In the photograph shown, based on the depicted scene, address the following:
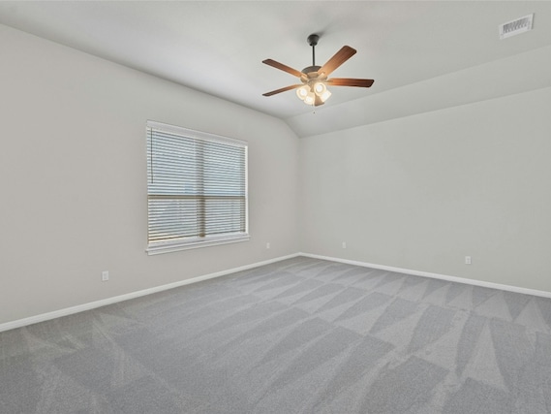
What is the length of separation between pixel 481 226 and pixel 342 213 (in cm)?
239

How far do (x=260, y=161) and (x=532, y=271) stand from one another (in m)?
4.62

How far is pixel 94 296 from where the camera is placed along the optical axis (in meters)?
3.42

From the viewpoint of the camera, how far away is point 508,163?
3680 millimetres

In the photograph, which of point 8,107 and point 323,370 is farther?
point 8,107

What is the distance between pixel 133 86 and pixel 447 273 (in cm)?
544

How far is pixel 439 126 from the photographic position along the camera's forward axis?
4.29m

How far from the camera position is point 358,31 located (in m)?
2.77

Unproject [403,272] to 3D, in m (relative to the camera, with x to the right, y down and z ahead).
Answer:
(2.27, 1.17, 4.69)

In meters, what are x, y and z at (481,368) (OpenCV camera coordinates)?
(1.59, 1.24, 2.01)

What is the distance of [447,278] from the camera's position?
422 cm

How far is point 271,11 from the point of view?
251 cm

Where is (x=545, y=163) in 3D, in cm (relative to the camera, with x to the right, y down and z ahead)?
(358, -58, 343)

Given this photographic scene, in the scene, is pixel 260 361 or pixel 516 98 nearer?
pixel 260 361

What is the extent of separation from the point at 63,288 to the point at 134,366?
5.57 ft

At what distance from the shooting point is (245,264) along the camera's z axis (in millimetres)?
5174

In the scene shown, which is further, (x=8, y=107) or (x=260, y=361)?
(x=8, y=107)

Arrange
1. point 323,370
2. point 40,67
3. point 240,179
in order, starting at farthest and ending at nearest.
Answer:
point 240,179
point 40,67
point 323,370

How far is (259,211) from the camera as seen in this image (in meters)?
5.45

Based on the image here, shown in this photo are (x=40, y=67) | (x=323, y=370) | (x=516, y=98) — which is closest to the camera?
(x=323, y=370)

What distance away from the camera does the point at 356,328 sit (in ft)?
8.96

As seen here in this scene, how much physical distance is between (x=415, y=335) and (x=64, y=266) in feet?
12.7

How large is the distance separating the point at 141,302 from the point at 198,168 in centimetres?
214
